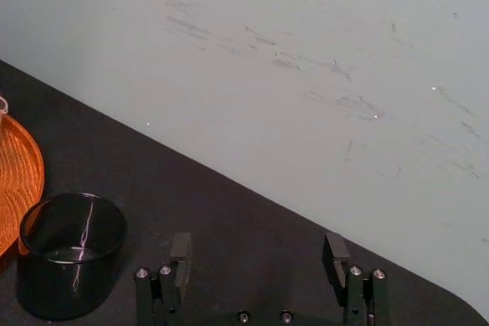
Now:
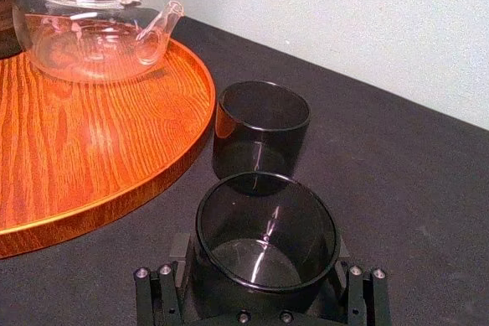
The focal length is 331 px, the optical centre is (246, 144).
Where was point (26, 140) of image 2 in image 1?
out of view
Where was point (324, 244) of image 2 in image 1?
out of view
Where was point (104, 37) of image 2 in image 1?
out of view
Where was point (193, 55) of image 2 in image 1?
[32, 139]
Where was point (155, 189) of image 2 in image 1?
out of view
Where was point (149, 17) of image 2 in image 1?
out of view
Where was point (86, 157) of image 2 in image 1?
out of view
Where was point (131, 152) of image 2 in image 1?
out of view
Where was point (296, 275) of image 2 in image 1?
out of view
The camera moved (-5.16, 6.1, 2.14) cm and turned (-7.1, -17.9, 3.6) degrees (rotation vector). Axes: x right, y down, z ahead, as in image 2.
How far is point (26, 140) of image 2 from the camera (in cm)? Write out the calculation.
Match in image 1: out of view, so can't triangulate
Depth ≈ 25.5 cm
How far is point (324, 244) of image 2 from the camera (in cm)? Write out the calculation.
Match in image 1: out of view, so can't triangulate
Depth ≈ 17.1 cm
